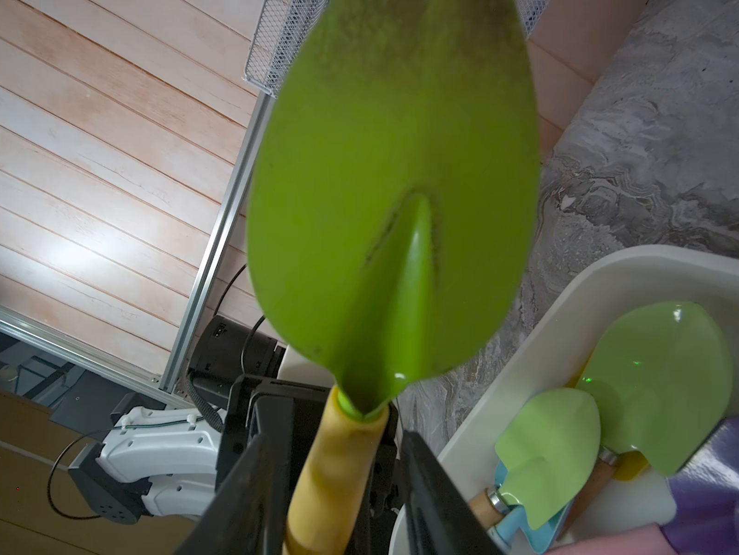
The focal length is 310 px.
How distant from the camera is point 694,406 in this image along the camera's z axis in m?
0.20

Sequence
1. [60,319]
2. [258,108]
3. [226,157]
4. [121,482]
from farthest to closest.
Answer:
[60,319] > [226,157] > [258,108] > [121,482]

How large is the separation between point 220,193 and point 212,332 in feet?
1.32

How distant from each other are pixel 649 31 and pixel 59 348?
3.571 feet

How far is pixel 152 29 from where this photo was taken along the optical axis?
46.5 cm

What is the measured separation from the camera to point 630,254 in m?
0.23

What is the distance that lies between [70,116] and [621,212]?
81.9 centimetres

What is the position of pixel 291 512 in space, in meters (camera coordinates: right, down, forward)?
(-0.025, 0.068, 0.095)

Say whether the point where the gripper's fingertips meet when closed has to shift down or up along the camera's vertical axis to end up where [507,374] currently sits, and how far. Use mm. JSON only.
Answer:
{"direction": "down", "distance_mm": 27}

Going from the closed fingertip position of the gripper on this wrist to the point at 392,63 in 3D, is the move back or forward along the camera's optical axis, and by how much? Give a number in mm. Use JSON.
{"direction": "back", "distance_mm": 37}

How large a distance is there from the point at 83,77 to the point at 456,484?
2.558 feet

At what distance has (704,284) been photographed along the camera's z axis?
7.98 inches

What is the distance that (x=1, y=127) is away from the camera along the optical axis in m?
0.49

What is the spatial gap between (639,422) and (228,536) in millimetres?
265

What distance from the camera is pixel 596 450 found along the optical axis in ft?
0.70

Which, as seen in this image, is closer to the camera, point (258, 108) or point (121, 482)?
point (121, 482)

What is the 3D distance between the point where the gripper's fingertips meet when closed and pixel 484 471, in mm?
269

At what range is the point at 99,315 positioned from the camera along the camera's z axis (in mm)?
609

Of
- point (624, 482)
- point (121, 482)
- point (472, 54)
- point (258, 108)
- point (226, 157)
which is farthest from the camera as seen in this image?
point (226, 157)

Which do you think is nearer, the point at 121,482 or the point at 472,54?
the point at 472,54

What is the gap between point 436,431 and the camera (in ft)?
1.48

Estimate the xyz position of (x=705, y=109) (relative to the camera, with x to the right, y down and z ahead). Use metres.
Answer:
(0.289, -0.135, 0.297)

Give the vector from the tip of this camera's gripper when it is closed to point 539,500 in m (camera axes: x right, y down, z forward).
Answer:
(0.129, 0.098, 0.140)

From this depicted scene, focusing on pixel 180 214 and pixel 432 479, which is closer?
pixel 432 479

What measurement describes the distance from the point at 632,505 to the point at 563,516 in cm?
4.8

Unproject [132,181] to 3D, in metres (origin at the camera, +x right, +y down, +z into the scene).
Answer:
(-0.441, -0.166, 0.532)

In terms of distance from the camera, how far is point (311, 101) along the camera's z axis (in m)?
0.06
